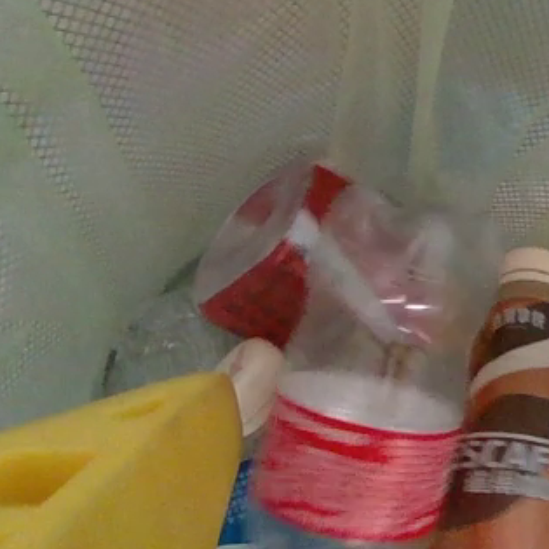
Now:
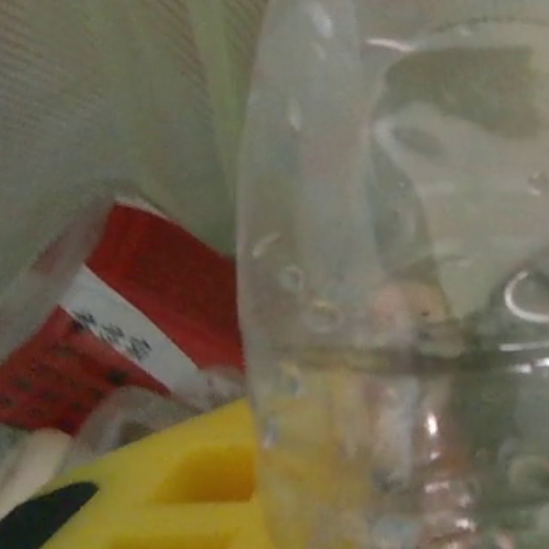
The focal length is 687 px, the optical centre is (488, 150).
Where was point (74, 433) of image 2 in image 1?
[282, 346]
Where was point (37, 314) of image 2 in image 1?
[267, 243]
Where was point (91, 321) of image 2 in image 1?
[305, 252]
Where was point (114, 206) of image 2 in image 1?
[314, 164]
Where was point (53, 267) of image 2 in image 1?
[274, 206]
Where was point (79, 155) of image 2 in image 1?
[300, 122]
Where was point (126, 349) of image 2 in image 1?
[327, 278]
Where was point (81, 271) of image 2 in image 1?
[299, 211]
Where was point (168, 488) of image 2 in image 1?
on the gripper
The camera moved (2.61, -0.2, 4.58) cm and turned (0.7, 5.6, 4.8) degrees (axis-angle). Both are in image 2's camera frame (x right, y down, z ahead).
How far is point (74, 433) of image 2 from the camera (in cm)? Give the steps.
Match in image 1: (282, 346)
Lens distortion: too large to triangulate
Depth by eye ≈ 20.3 cm
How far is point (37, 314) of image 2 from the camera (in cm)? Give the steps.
Match in image 1: (267, 243)
Lens distortion: too large to triangulate
Depth by eye ≈ 19.3 cm
